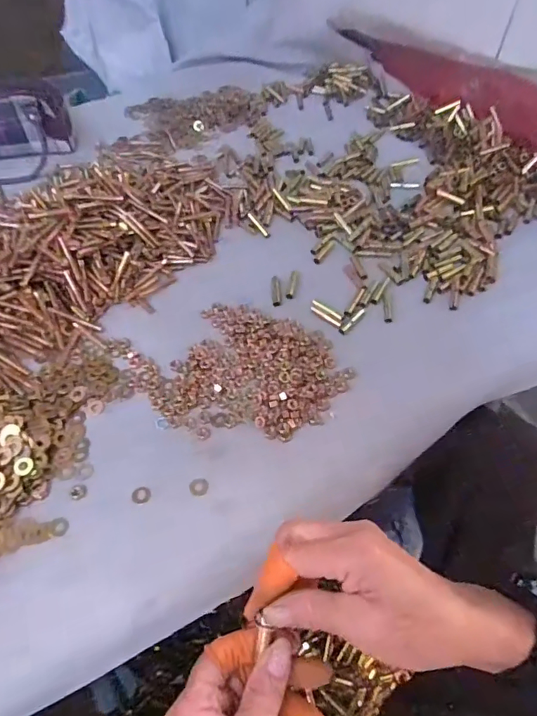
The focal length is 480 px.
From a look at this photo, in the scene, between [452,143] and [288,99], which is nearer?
[452,143]

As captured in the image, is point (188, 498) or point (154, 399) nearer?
point (188, 498)

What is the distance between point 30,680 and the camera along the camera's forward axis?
0.380m

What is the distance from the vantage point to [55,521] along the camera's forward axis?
0.431 m

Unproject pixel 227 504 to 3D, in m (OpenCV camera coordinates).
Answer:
(-0.039, 0.138, 0.449)

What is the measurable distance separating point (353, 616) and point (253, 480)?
20.2 cm

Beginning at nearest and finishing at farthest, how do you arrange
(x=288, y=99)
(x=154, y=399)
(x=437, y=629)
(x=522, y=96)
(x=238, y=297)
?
(x=437, y=629), (x=154, y=399), (x=238, y=297), (x=522, y=96), (x=288, y=99)

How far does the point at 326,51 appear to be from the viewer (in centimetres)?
119.1

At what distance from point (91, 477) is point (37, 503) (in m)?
0.050

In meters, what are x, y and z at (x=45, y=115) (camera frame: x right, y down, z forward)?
(-0.365, -0.396, 0.781)

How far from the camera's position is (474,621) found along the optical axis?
27.3 cm

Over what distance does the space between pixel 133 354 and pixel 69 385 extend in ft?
0.247

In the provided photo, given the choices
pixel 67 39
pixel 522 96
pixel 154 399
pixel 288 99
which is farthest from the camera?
pixel 67 39

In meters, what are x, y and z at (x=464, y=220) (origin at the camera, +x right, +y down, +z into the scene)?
(0.278, -0.195, 0.678)

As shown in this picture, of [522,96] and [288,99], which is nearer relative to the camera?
[522,96]

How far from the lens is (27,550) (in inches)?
16.36

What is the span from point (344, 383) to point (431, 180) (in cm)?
42.4

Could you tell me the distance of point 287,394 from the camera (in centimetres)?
49.6

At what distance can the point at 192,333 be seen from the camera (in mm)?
563

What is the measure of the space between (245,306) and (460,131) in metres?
0.544

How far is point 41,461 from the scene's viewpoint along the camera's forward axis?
45.5cm

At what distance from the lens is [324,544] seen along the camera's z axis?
11.34 inches

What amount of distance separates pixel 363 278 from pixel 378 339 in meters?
0.095
